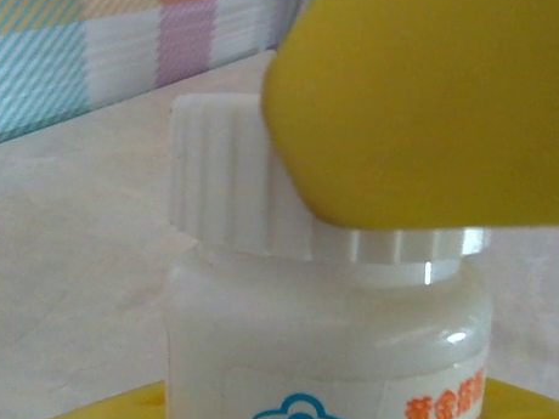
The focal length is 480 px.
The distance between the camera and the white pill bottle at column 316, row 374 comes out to five centimetres.
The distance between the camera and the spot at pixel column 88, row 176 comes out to thirty-nine centimetres.
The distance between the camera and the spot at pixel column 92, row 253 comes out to thirty-four centimetres.
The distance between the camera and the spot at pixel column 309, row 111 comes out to four centimetres.
